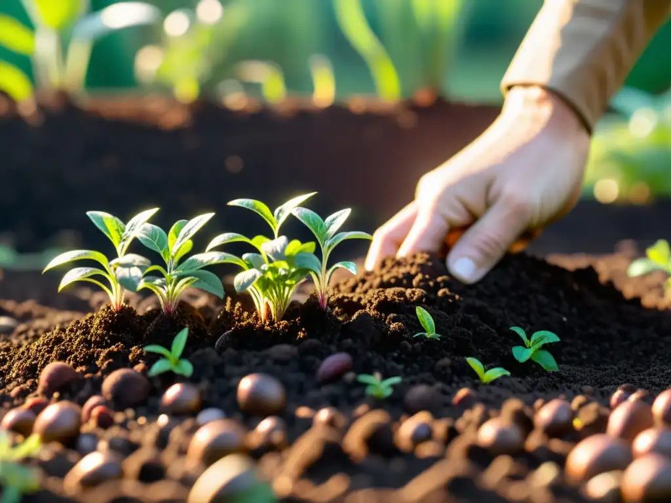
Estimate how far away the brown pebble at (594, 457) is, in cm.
47.8
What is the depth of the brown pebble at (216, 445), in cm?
49.3
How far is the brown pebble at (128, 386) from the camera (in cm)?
54.1
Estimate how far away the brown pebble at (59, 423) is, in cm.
52.0
